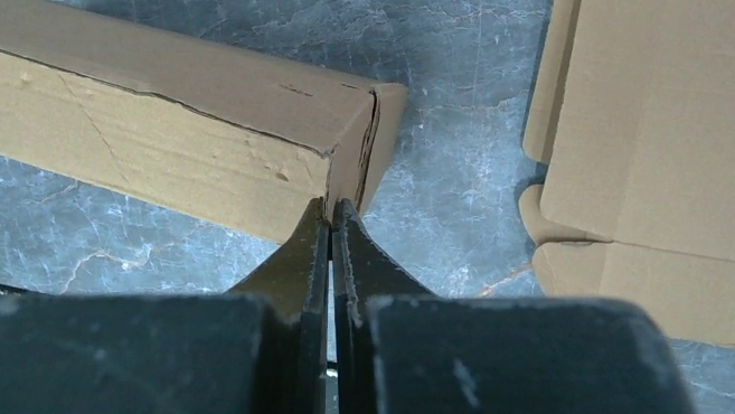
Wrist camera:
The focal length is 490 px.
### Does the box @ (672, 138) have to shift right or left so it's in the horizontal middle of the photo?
left

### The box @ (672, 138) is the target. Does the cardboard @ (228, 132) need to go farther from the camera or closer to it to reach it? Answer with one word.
farther

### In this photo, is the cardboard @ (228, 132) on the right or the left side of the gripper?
left

